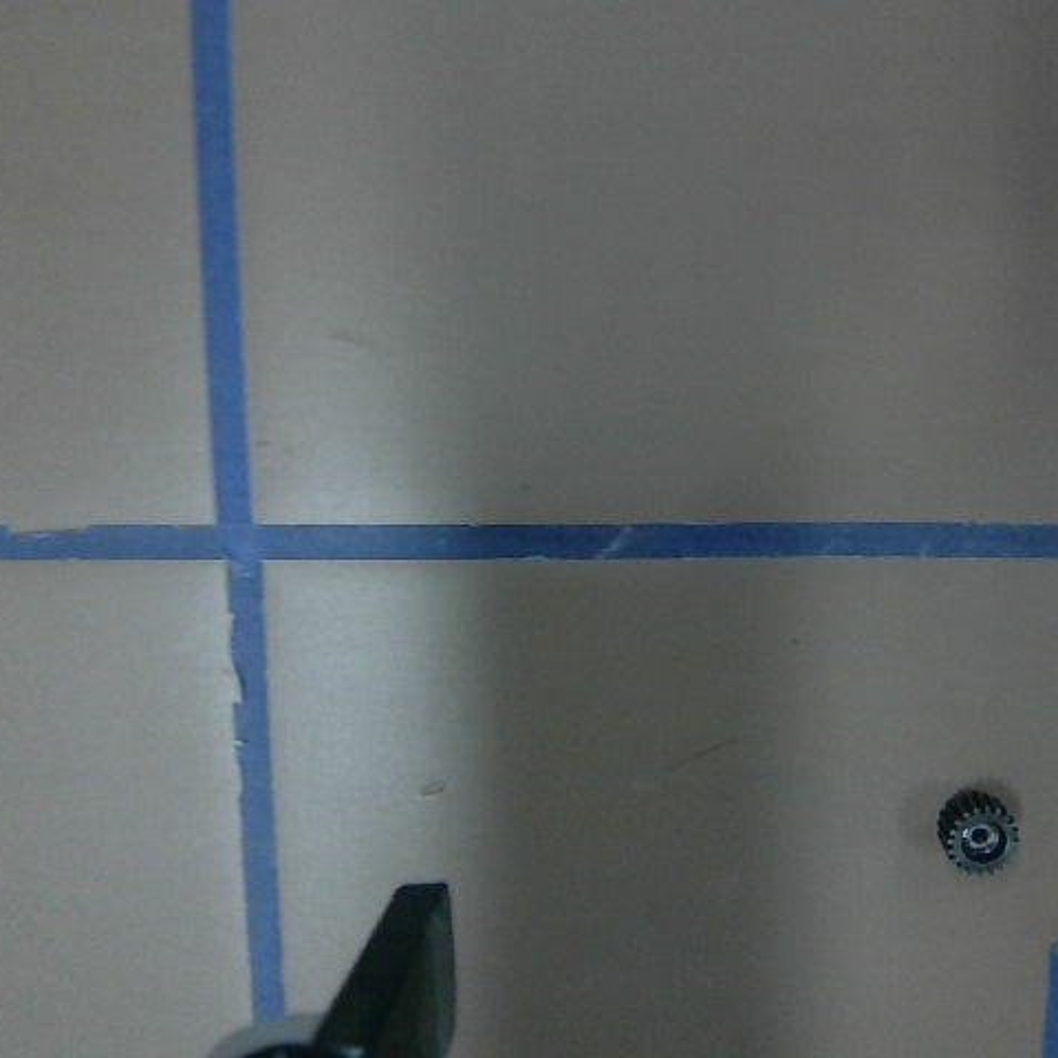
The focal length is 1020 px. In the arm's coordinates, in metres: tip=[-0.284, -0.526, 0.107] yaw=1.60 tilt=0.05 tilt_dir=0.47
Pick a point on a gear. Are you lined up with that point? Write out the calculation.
Gear: pixel (977, 832)
Going straight down, the gripper lands at: (715, 660)
Error right in the image: about 0.077 m
Error up in the image: about -0.053 m
Image right, in the arm's axes = (cos(yaw), sin(yaw)) = (cos(1.60), sin(1.60)) = (-0.029, 1.000)
Image up, in the arm's axes = (-sin(yaw), cos(yaw)) = (-1.000, -0.029)
Move = error right * image right + error up * image up = 0.077 * (-0.029, 1.000) + (-0.053) * (-1.000, -0.029) = (0.051, 0.079) m
New position = tip + move = (-0.284, -0.526) + (0.051, 0.079) = (-0.233, -0.447) m
Distance to move = sqrt(0.051^2 + 0.079^2) = 0.094 m
Lined up (within 0.02 m)? 0.094 >= 0.02, so no
